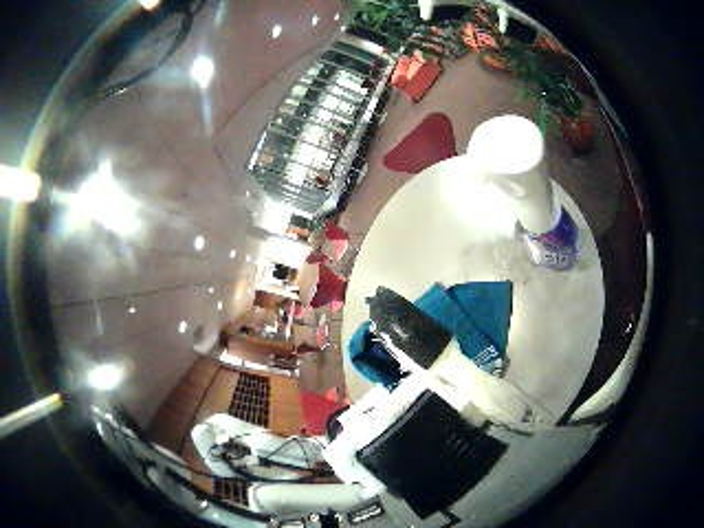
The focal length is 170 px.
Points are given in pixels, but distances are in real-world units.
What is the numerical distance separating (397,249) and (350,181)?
4656 mm

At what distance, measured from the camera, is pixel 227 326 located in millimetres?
4510

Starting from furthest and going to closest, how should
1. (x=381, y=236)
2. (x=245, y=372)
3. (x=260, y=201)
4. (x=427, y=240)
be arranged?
(x=260, y=201) → (x=245, y=372) → (x=381, y=236) → (x=427, y=240)

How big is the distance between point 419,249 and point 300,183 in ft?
16.274

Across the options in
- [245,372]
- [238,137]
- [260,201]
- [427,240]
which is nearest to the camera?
[427,240]

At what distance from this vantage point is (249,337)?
14.693 feet

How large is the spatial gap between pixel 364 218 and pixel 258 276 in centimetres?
463.8

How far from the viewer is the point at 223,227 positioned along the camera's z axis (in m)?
3.407

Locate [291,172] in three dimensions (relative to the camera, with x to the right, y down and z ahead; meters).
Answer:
(-1.733, -2.546, 4.333)

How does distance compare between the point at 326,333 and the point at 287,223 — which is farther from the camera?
the point at 287,223

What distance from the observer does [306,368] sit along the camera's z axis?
11.375 feet

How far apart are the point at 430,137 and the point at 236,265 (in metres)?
5.621

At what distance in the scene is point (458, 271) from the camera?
33.4cm

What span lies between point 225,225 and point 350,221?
3154 mm

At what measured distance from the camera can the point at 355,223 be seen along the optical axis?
3.524 meters

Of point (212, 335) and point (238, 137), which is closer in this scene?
point (238, 137)

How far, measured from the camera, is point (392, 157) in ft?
2.877

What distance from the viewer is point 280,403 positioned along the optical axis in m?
2.727

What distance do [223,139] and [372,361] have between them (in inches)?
159.06

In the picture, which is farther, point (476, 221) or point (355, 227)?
point (355, 227)

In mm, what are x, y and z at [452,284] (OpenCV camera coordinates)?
(231, 58, 341)

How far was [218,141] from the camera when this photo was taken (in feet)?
6.932

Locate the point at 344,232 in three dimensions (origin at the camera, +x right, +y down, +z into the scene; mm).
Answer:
(-98, -412, 2436)
